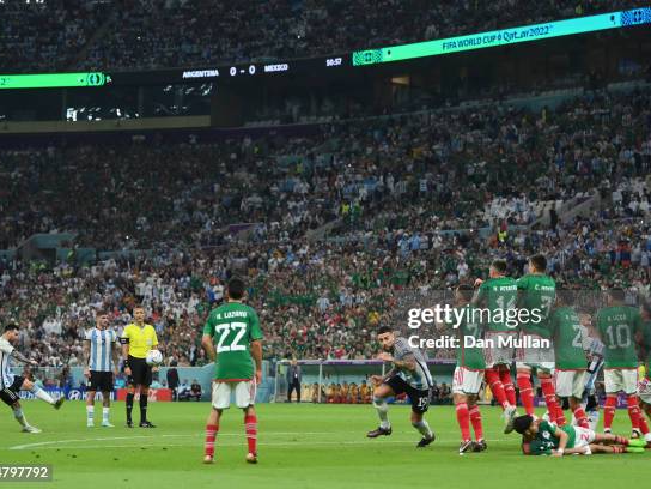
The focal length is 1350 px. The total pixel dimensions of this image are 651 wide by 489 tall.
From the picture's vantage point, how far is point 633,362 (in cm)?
2101

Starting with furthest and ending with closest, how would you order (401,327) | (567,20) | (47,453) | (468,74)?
1. (468,74)
2. (567,20)
3. (401,327)
4. (47,453)

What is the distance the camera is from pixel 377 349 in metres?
48.7

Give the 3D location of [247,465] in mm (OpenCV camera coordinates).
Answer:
(-1016, 2861, 17502)

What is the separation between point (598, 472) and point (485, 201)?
42519 mm

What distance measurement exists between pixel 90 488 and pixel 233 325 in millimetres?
4008

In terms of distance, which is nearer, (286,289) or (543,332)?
(543,332)

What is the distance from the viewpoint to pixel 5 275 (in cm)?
6978

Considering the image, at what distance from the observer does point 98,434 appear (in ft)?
83.8

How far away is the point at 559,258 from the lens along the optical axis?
49.2 m

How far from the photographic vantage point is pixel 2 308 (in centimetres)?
6497

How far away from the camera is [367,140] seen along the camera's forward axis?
71.6 meters

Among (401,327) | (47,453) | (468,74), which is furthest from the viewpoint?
(468,74)

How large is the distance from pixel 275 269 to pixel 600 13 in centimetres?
1823

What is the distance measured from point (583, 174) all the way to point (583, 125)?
176 inches

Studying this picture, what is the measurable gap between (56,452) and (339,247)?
3986 cm

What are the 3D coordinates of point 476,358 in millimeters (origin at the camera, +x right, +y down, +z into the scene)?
(2261, 1707, 20168)

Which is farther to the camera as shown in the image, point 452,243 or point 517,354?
point 452,243

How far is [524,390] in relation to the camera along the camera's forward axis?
21.0 m

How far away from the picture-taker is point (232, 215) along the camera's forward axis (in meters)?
70.0

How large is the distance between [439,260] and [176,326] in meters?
11.7

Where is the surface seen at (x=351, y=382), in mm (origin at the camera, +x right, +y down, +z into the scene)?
(927, 4983, 48686)

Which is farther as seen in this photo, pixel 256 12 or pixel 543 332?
pixel 256 12
